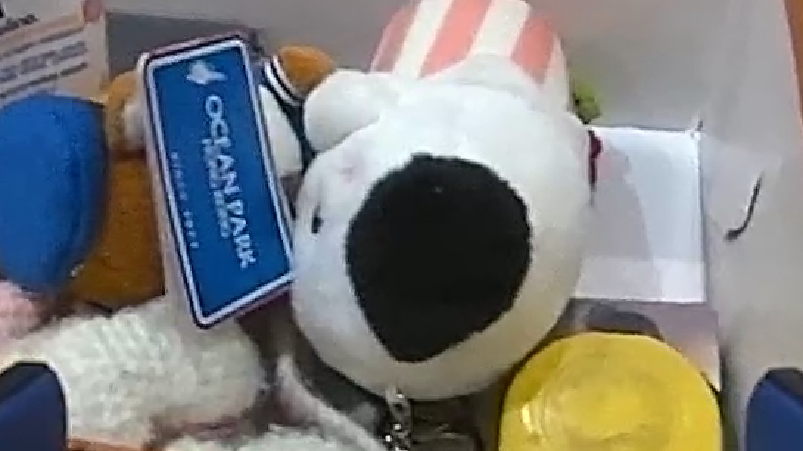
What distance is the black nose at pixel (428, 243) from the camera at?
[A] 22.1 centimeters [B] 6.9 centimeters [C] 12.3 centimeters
A
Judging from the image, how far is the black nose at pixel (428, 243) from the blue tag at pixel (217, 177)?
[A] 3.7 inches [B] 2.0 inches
B
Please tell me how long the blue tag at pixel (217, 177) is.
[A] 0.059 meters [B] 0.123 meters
A
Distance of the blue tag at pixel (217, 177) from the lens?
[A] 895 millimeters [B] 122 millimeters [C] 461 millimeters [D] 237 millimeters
D
